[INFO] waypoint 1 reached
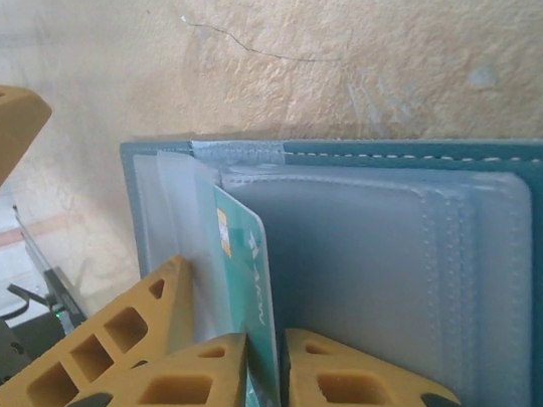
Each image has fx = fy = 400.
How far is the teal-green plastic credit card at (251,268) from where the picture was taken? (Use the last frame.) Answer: 8.2 cm.
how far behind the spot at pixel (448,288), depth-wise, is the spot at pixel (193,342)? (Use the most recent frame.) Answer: 7.5 cm.
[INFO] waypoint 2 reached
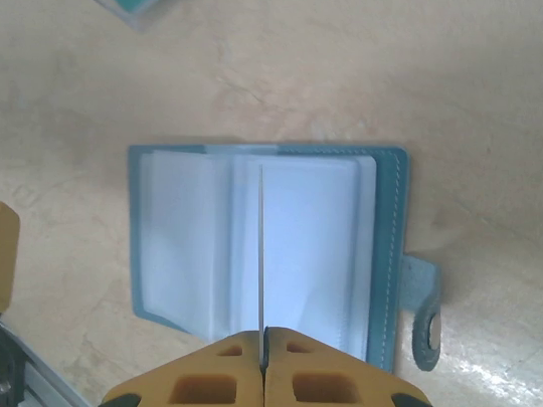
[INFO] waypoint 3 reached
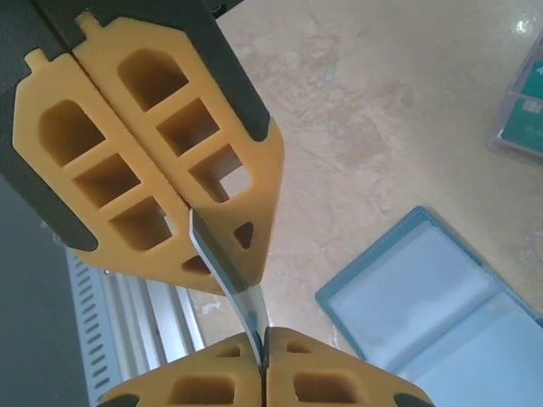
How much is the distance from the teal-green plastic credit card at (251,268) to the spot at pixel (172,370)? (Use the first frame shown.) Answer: 2.4 cm.
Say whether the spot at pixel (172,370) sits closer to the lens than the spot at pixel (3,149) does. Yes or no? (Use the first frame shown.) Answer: Yes.
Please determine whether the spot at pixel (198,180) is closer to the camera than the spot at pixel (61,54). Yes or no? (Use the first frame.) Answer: Yes.
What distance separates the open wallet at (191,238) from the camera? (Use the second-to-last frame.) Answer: 21.0 cm.
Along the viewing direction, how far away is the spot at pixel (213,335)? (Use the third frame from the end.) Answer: 13.2 cm.
